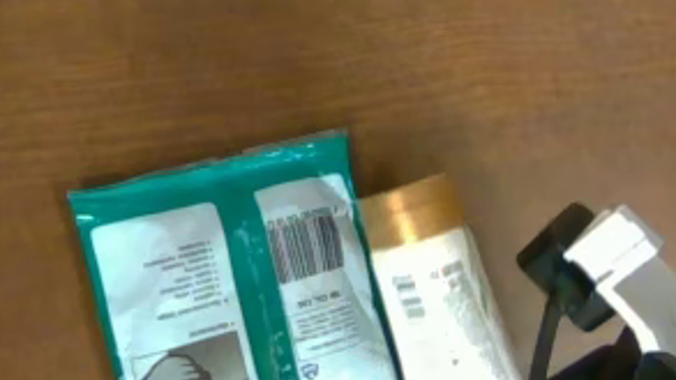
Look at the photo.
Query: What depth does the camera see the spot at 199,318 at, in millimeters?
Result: Approximately 354 mm.
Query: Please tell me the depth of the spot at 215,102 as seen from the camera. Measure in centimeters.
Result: Approximately 38.0 cm.
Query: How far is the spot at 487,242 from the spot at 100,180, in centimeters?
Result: Approximately 20.8 cm.
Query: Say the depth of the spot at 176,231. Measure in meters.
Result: That's 0.357 m.
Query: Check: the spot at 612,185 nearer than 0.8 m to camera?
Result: yep
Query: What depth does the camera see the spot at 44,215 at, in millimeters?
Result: Looks like 350 mm.
